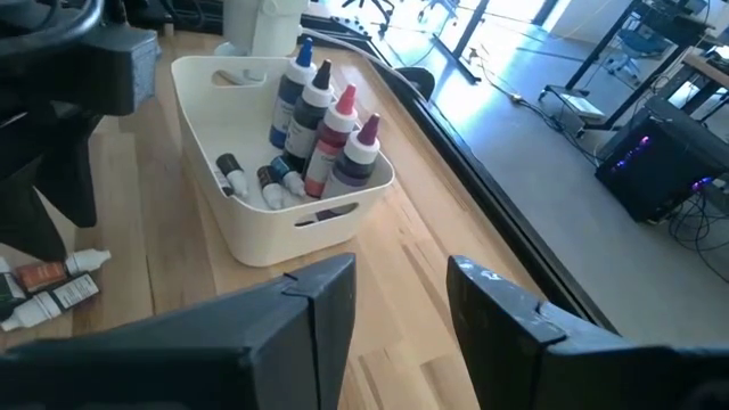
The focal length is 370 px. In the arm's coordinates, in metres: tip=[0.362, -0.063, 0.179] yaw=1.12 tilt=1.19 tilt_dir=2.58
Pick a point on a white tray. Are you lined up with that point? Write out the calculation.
White tray: at (286, 232)
Going straight down, the gripper lands: below the picture
Error right in the picture ≈ -0.039 m
Error up in the picture ≈ 0.127 m
Picture right, in the arm's axes = (cos(yaw), sin(yaw)) = (cos(1.12), sin(1.12)) = (0.436, 0.900)
Picture up, in the arm's axes = (-sin(yaw), cos(yaw)) = (-0.900, 0.436)
Move = error right × picture right + error up × picture up = -0.039 × (0.436, 0.900) + 0.127 × (-0.900, 0.436) = (-0.131, 0.020) m
New position = tip + move = (0.362, -0.063) + (-0.131, 0.020) = (0.231, -0.043) m
Distance to move = √((-0.131)² + 0.020²) = 0.133 m
Lined up (within 0.02 m)? 0.133 ≥ 0.02, so no
